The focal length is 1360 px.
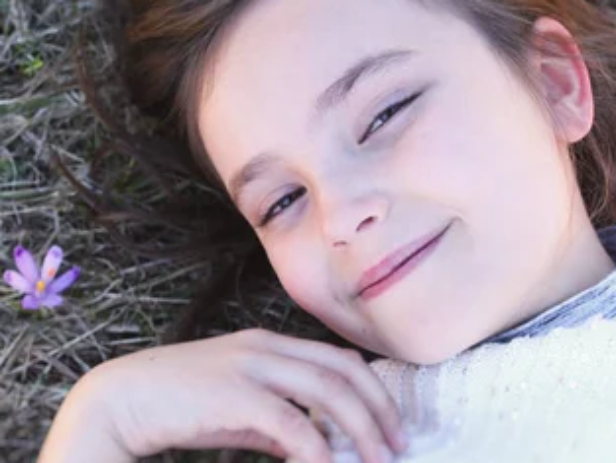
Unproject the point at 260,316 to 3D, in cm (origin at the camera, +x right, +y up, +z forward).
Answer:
(-7, -13, 215)

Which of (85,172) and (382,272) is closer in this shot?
(382,272)

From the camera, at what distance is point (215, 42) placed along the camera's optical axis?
185 centimetres

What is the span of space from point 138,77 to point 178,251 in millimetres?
278

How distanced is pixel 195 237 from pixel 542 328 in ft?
1.97

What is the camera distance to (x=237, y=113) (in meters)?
1.75

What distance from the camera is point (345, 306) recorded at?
174 centimetres

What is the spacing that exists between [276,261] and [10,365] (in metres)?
0.49

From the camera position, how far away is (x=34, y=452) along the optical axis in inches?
77.2

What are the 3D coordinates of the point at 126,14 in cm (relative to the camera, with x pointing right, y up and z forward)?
(-30, 35, 219)

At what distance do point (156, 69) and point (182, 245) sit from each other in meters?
0.29

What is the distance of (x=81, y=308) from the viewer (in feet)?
6.84

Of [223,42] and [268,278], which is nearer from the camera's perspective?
[223,42]

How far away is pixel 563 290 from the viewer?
6.05 feet

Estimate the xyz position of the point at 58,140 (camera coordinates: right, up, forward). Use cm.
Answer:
(-41, 15, 220)

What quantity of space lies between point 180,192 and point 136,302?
200 millimetres

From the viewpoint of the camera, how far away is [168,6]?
196 centimetres

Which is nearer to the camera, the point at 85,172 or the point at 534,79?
the point at 534,79

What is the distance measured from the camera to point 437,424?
1.66 m

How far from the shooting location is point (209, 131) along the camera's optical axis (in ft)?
5.97

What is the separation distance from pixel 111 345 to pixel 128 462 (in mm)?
447
